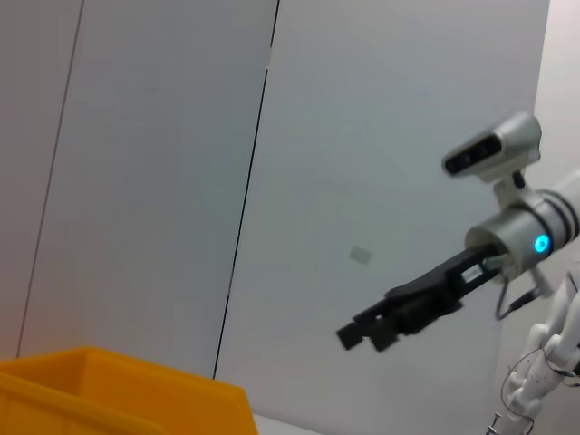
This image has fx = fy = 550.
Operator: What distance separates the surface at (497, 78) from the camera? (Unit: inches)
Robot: Close to 30.6 inches.
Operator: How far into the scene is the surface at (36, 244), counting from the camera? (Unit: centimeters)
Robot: It's 50.0 centimeters away.
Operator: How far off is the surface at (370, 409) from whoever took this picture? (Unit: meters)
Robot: Looks like 0.800 meters.
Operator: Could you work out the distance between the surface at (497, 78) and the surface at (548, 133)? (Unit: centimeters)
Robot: It's about 180.5 centimeters.
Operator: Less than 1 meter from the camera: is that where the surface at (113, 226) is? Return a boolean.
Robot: true
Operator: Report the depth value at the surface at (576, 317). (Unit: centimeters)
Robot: The camera is 176.4 centimeters from the surface at (576, 317).
